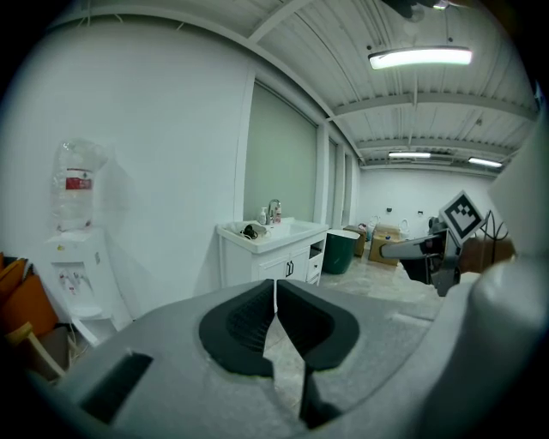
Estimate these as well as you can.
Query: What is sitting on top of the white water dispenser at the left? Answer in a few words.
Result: A clear plastic water bottle
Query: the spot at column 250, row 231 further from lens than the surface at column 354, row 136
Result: No
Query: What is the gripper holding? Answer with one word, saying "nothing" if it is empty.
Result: Nothing
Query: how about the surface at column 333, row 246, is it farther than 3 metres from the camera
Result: No
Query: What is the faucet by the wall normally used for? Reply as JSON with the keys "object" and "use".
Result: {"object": "faucet", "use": "supplying water for washing"}
